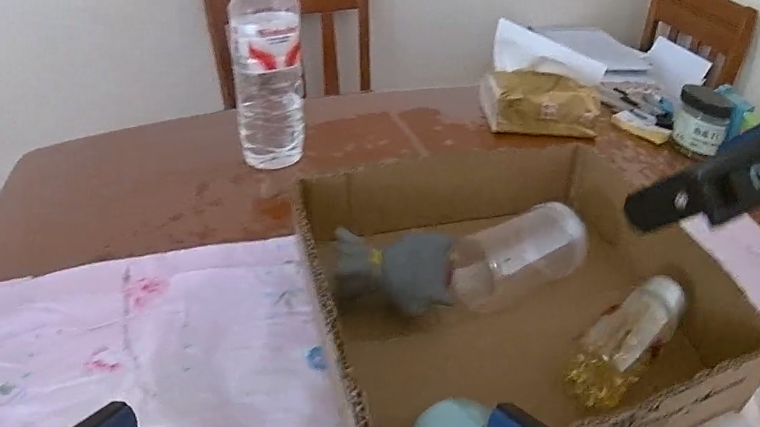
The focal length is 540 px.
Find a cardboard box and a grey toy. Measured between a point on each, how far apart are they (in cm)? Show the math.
Cardboard box: pixel (397, 367), depth ≈ 31.5 cm
Grey toy: pixel (412, 268), depth ≈ 32.6 cm
Offset across the image ≈ 6.0 cm
Depth offset = 32.6 − 31.5 = 1.1 cm
Straight-line distance = √(offset across the image² + depth offset²) = √(6.0² + 1.1²) = 6.1 cm
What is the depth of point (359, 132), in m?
0.591
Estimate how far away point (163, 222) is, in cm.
47.8
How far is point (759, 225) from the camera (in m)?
0.422
